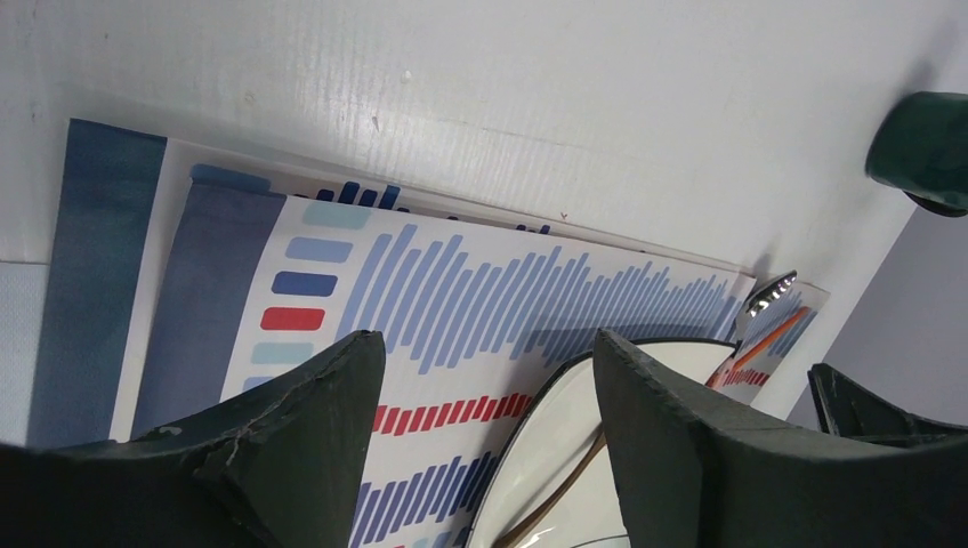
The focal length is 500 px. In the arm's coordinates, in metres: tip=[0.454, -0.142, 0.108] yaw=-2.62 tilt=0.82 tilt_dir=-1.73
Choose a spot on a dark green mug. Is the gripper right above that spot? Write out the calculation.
Dark green mug: pixel (919, 148)
Spot straight below the gripper: (387, 280)
Gap right in the image ≈ 0.446 m
Gap up in the image ≈ 0.051 m
Image right, in the arm's axes = (cos(yaw), sin(yaw)) = (cos(-2.62), sin(-2.62)) = (-0.867, -0.498)
Image up, in the arm's axes = (-sin(yaw), cos(yaw)) = (0.498, -0.867)
Move = gap right * image right + gap up * image up = 0.446 * (-0.867, -0.498) + 0.051 * (0.498, -0.867) = (-0.361, -0.266) m
Goal = tip + move = (0.454, -0.142) + (-0.361, -0.266) = (0.093, -0.408) m
Distance to move = sqrt((-0.361)^2 + (-0.266)^2) = 0.448 m
Lined up (within 0.02 m)? 0.448 >= 0.02, so no
